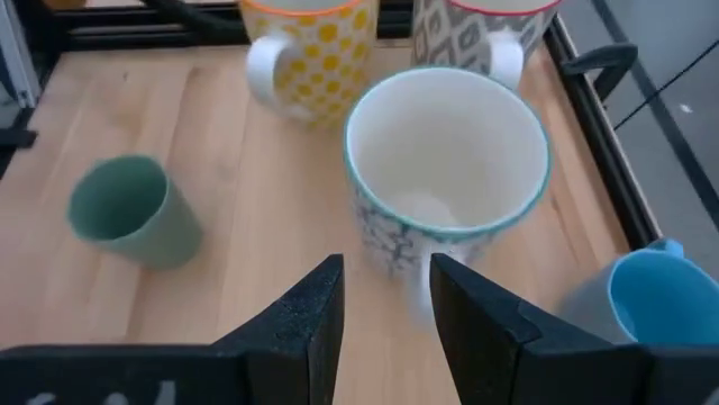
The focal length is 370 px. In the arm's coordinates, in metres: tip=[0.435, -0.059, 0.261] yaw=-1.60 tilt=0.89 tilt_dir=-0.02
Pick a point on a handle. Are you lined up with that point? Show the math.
Handle: at (506, 46)
Going straight down, the gripper lands at: (371, 369)
Error right in the picture ≈ 0.067 m
Error up in the picture ≈ 0.130 m
Picture right, in the arm's axes = (cos(yaw), sin(yaw)) = (cos(-1.60), sin(-1.60)) = (-0.029, -1.000)
Picture up, in the arm's axes = (-sin(yaw), cos(yaw)) = (1.000, -0.029)
Move = error right · picture right + error up · picture up = 0.067 · (-0.029, -1.000) + 0.130 · (1.000, -0.029) = (0.128, -0.071) m
Goal = tip + move = (0.435, -0.059) + (0.128, -0.071) = (0.563, -0.130) m
Distance to move = √(0.128² + (-0.071)²) = 0.146 m
Lined up (within 0.02 m)? 0.146 ≥ 0.02, so no
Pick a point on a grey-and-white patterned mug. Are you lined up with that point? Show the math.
Grey-and-white patterned mug: at (478, 35)
Going straight down, the gripper lands at: (371, 369)
Error right in the picture ≈ 0.055 m
Error up in the picture ≈ 0.143 m
Picture right, in the arm's axes = (cos(yaw), sin(yaw)) = (cos(-1.60), sin(-1.60)) = (-0.029, -1.000)
Picture up, in the arm's axes = (-sin(yaw), cos(yaw)) = (1.000, -0.029)
Move = error right · picture right + error up · picture up = 0.055 · (-0.029, -1.000) + 0.143 · (1.000, -0.029) = (0.141, -0.059) m
Goal = tip + move = (0.435, -0.059) + (0.141, -0.059) = (0.576, -0.118) m
Distance to move = √(0.141² + (-0.059)²) = 0.153 m
Lined up (within 0.02 m)? 0.153 ≥ 0.02, so no
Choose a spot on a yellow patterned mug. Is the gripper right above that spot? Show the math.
Yellow patterned mug: at (312, 35)
Going straight down, the gripper lands at: (371, 369)
Error right in the picture ≈ -0.036 m
Error up in the picture ≈ 0.140 m
Picture right, in the arm's axes = (cos(yaw), sin(yaw)) = (cos(-1.60), sin(-1.60)) = (-0.029, -1.000)
Picture up, in the arm's axes = (-sin(yaw), cos(yaw)) = (1.000, -0.029)
Move = error right · picture right + error up · picture up = -0.036 · (-0.029, -1.000) + 0.140 · (1.000, -0.029) = (0.141, 0.032) m
Goal = tip + move = (0.435, -0.059) + (0.141, 0.032) = (0.576, -0.027) m
Distance to move = √(0.141² + 0.032²) = 0.145 m
Lined up (within 0.02 m)? 0.145 ≥ 0.02, so no
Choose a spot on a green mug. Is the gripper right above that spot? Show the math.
Green mug: at (130, 215)
Going straight down, the gripper lands at: (371, 369)
Error right in the picture ≈ -0.250 m
Error up in the picture ≈ 0.142 m
Picture right, in the arm's axes = (cos(yaw), sin(yaw)) = (cos(-1.60), sin(-1.60)) = (-0.029, -1.000)
Picture up, in the arm's axes = (-sin(yaw), cos(yaw)) = (1.000, -0.029)
Move = error right · picture right + error up · picture up = -0.250 · (-0.029, -1.000) + 0.142 · (1.000, -0.029) = (0.149, 0.246) m
Goal = tip + move = (0.435, -0.059) + (0.149, 0.246) = (0.584, 0.187) m
Distance to move = √(0.149² + 0.246²) = 0.288 m
Lined up (within 0.02 m)? 0.288 ≥ 0.02, so no
